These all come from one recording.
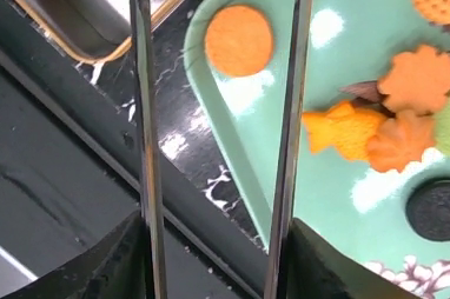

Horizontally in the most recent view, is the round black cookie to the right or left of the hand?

right

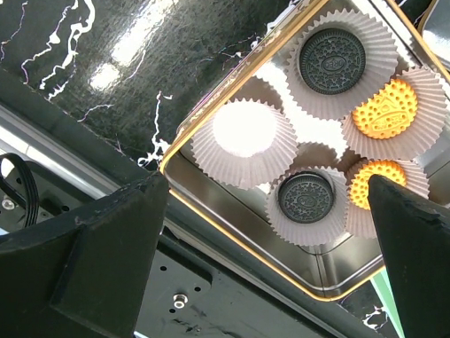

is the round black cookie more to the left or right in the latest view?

right

